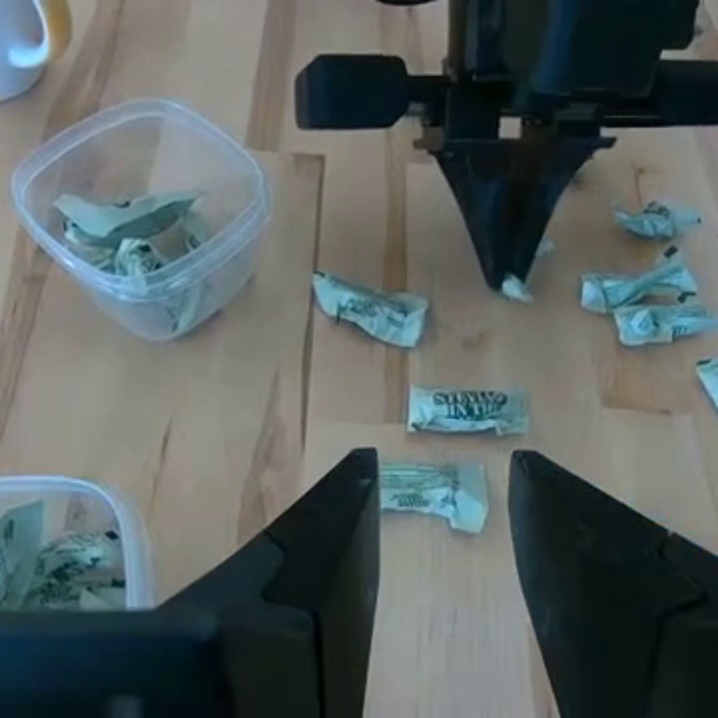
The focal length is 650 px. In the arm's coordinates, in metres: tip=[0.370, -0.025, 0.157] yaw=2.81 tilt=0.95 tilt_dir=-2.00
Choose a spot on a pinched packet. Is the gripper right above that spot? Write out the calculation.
Pinched packet: pixel (515, 288)
Spot straight below the gripper: (367, 646)
Error right in the picture ≈ 0.066 m
Error up in the picture ≈ 0.157 m
Picture right, in the arm's axes = (cos(yaw), sin(yaw)) = (cos(2.81), sin(2.81)) = (-0.946, 0.326)
Picture up, in the arm's axes = (-sin(yaw), cos(yaw)) = (-0.326, -0.946)
Move = error right × picture right + error up × picture up = 0.066 × (-0.946, 0.326) + 0.157 × (-0.326, -0.946) = (-0.114, -0.127) m
New position = tip + move = (0.370, -0.025) + (-0.114, -0.127) = (0.256, -0.152) m
Distance to move = √((-0.114)² + (-0.127)²) = 0.171 m
Lined up (within 0.02 m)? 0.171 ≥ 0.02, so no
